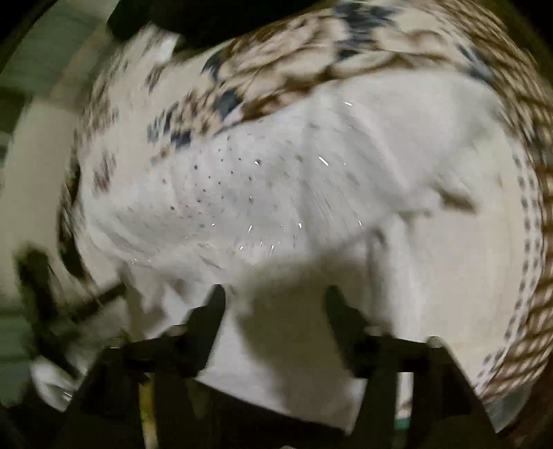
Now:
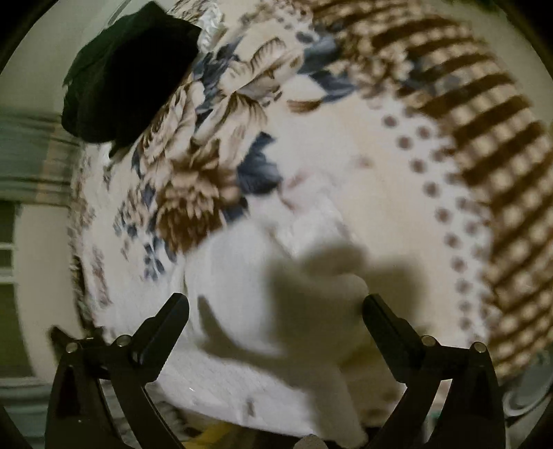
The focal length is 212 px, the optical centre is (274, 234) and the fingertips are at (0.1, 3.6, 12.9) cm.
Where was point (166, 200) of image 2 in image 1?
[261, 114]
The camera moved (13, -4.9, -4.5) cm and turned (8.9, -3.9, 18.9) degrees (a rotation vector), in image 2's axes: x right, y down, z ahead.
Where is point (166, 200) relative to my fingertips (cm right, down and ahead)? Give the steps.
Match in image 1: (261, 114)
Lens distortion: too large to triangulate
Depth ≈ 29.6 cm
Right of the camera ≈ -16.8 cm
Down from the camera ≈ -5.4 cm
From the fingertips = (right, down, depth) - fingertips = (-16.8, -5.4, 29.6) - (0.1, 3.6, 12.9) = (-16.9, -9.0, 16.7) cm
Between the fingers? no
